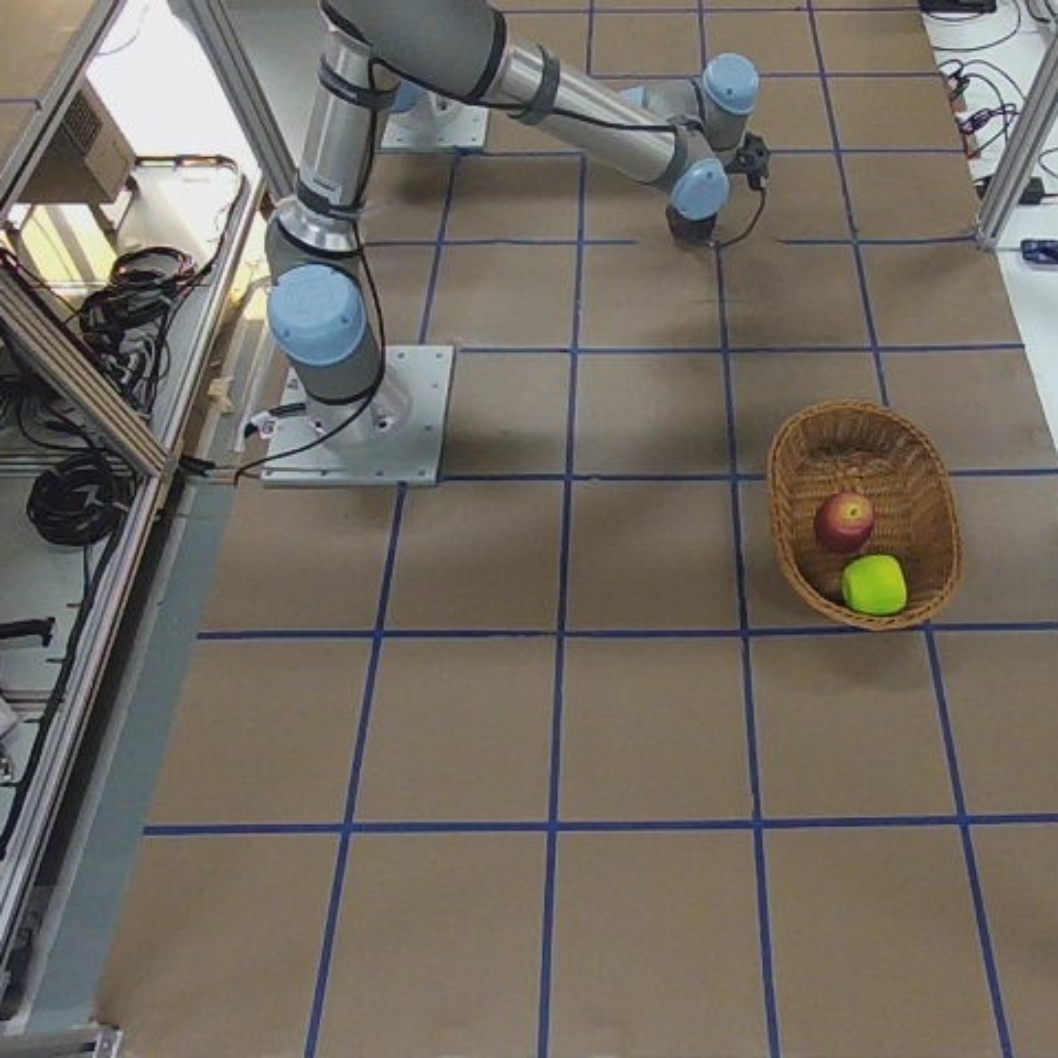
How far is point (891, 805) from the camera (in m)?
0.953
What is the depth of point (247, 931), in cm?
89.3
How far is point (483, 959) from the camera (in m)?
0.881
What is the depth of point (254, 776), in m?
0.977
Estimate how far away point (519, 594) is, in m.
1.091
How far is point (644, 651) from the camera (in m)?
1.051
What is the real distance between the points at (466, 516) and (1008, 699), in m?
0.755
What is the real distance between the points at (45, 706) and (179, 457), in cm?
64.6
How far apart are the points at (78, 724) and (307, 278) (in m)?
1.230
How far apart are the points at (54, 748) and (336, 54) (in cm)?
150.0
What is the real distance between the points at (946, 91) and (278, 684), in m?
1.671
